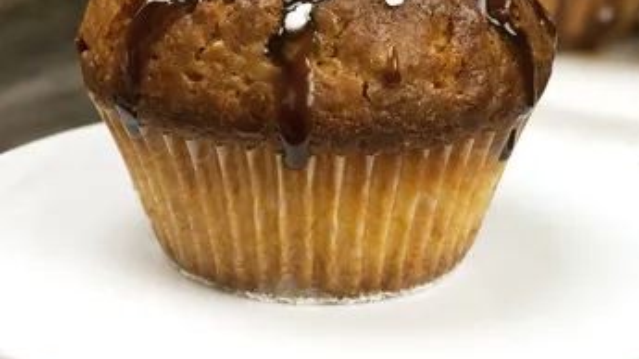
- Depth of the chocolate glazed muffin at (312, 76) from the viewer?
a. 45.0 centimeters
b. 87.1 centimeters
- a
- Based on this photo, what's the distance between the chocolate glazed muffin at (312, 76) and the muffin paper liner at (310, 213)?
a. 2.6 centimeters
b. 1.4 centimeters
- a
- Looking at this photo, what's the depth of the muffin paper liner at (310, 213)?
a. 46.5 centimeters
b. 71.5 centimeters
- a
